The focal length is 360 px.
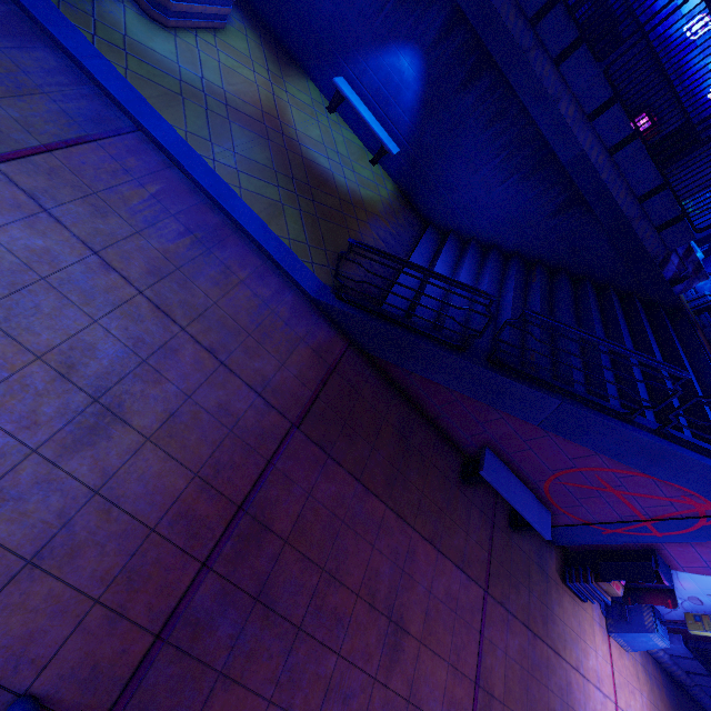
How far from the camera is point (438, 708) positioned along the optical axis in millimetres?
5207

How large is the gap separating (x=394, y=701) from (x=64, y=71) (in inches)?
403

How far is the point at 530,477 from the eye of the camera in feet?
25.4

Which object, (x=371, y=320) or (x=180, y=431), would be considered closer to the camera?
(x=180, y=431)

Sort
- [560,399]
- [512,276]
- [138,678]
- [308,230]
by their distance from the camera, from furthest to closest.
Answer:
[512,276]
[308,230]
[560,399]
[138,678]

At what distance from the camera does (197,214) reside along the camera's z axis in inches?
232

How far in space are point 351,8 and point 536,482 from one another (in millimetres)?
12211

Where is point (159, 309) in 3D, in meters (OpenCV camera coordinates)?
(-2.68, -0.63, 4.86)

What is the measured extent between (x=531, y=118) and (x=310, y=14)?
6.32m

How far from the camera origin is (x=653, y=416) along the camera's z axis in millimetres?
7402

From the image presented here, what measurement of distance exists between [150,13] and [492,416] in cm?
1010

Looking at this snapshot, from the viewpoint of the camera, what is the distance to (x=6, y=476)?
130 inches

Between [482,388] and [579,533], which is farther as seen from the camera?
[579,533]

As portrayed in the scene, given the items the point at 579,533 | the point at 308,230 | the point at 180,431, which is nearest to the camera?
the point at 180,431

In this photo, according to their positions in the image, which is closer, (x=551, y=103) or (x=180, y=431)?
(x=180, y=431)

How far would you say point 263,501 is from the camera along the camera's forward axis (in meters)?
4.75

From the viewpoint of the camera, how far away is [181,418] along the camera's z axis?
449 centimetres

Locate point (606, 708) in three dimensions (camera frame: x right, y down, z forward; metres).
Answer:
(5.48, 7.71, 7.77)

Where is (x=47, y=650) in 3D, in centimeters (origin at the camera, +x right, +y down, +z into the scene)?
(-265, 254, 306)

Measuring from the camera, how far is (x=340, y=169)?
30.5ft

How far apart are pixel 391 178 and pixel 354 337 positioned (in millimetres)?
6680

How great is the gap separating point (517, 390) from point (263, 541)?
15.7ft

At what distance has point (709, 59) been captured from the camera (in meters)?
11.4
